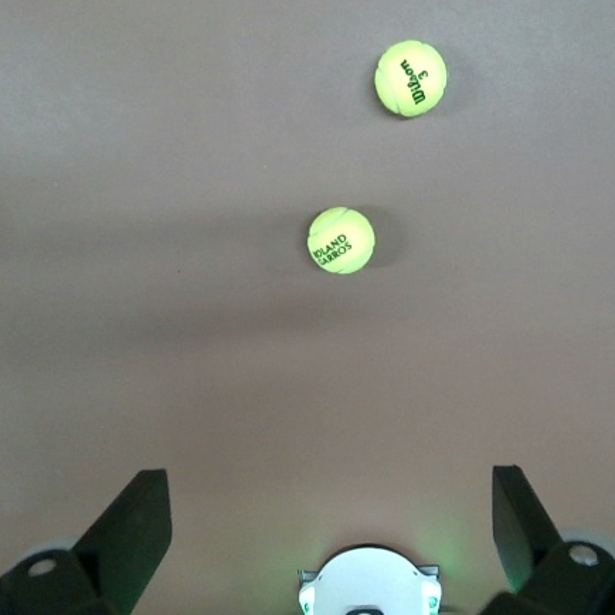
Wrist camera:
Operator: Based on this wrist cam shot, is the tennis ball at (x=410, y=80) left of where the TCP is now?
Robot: no
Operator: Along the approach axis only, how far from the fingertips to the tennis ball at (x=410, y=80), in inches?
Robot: 14.1
